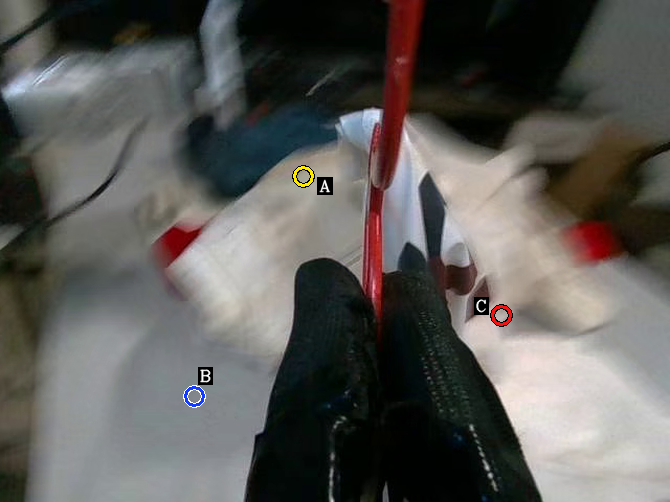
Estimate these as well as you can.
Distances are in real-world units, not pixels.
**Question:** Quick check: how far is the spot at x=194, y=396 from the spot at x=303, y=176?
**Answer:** approximately 18.4cm

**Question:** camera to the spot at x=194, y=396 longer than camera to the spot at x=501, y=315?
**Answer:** no

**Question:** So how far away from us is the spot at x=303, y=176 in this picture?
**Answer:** approximately 34.3cm

